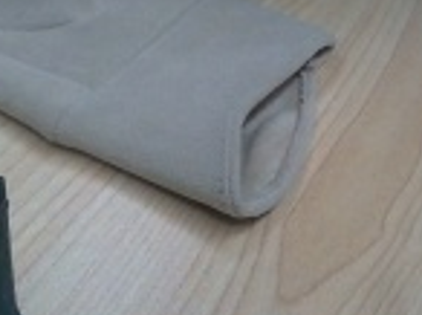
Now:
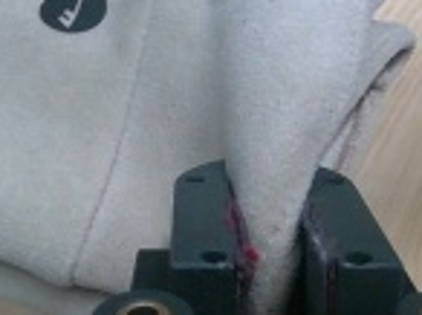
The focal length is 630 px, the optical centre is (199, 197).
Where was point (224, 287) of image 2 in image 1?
on the gripper
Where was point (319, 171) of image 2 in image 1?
moved
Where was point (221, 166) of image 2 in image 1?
moved
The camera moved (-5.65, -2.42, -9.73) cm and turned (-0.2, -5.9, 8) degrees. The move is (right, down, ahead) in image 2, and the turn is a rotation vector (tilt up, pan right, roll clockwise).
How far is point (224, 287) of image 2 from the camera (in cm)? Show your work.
In image 1: it moves with the camera, so can't triangulate
Depth ≈ 7.7 cm
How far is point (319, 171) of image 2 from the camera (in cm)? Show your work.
In image 1: it moved, so can't triangulate
Depth ≈ 10.6 cm
